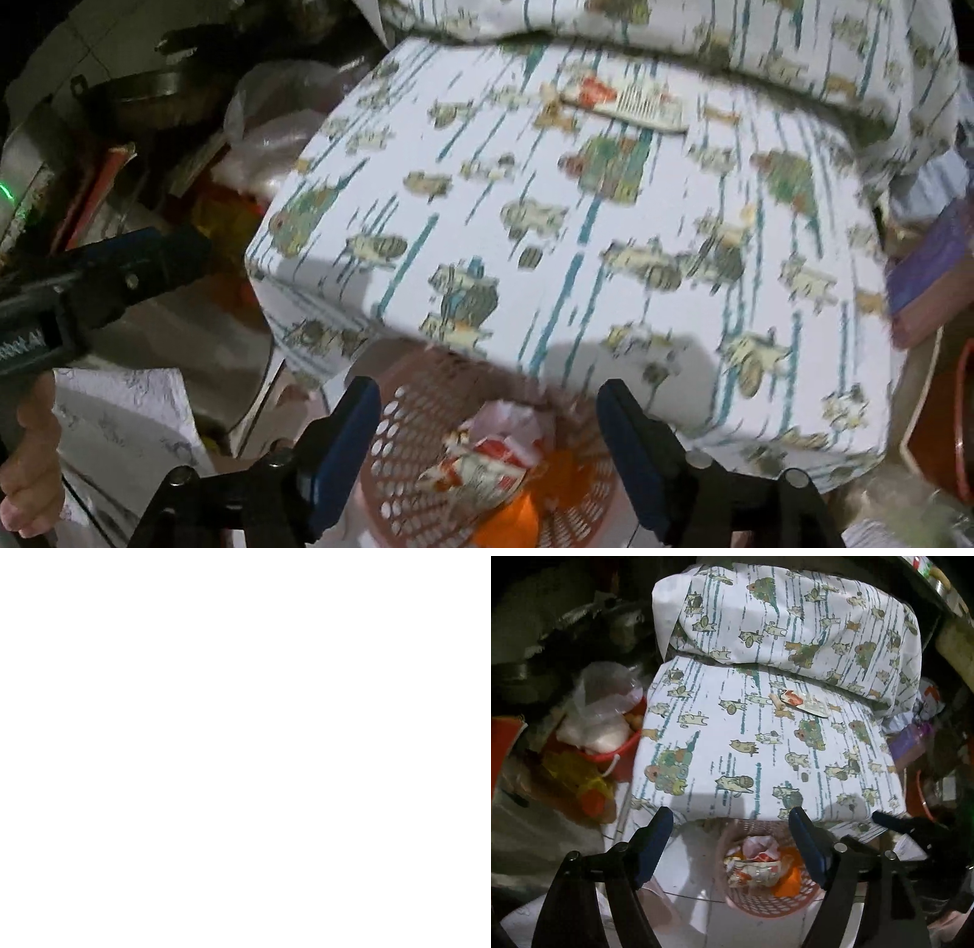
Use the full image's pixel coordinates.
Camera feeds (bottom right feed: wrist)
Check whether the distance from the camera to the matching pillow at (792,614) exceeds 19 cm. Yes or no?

yes

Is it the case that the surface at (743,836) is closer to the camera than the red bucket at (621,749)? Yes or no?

no

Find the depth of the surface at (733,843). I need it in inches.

approx. 18.0 in

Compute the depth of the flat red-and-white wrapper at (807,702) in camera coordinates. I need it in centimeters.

approx. 37.2 cm

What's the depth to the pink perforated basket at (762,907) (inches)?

approx. 11.4 in

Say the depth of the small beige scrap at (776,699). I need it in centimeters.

approx. 36.8 cm

